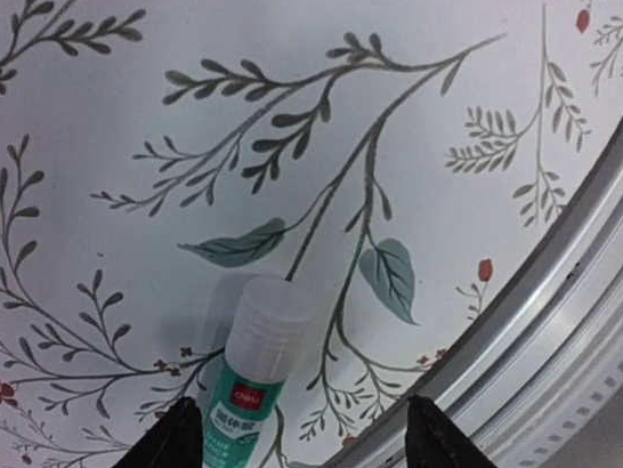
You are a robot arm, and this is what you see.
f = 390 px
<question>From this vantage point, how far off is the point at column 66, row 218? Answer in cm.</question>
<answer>9.3</answer>
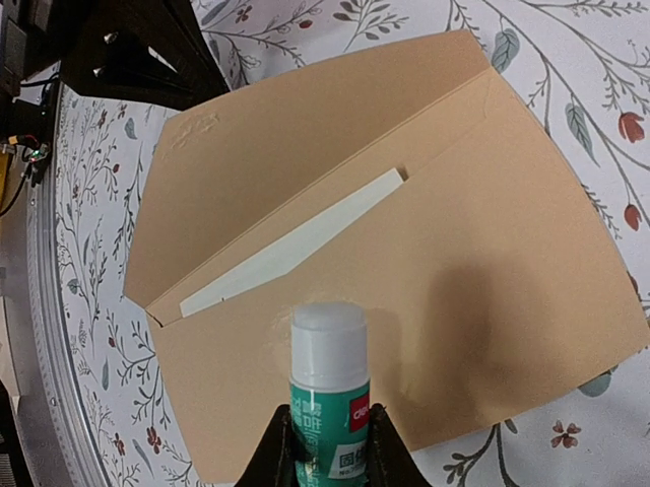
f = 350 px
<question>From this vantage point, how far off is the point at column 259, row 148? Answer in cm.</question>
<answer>12.7</answer>
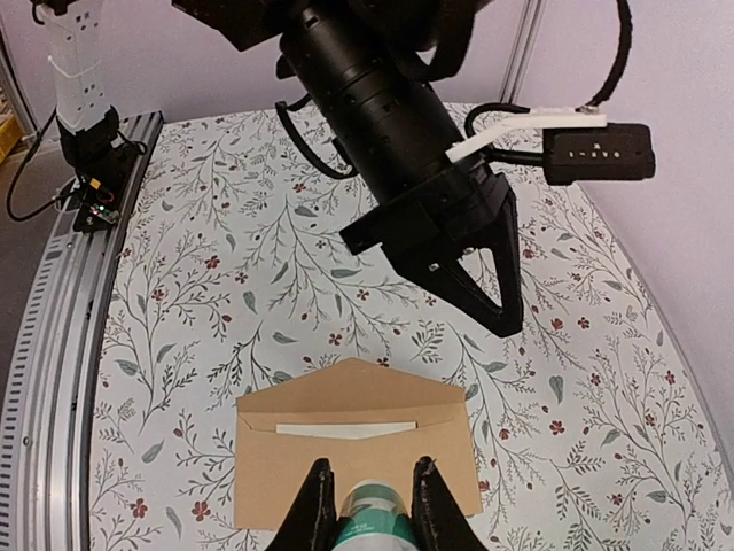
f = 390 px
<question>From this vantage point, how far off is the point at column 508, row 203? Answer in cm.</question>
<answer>18.6</answer>
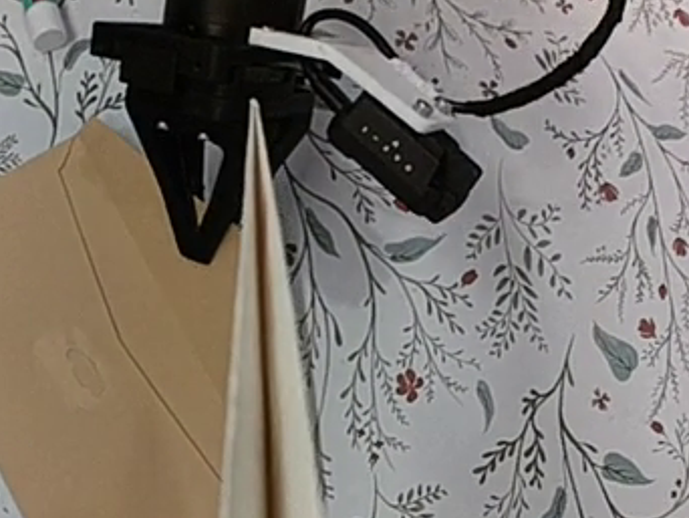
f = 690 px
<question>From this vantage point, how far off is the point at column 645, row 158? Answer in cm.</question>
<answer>37.9</answer>
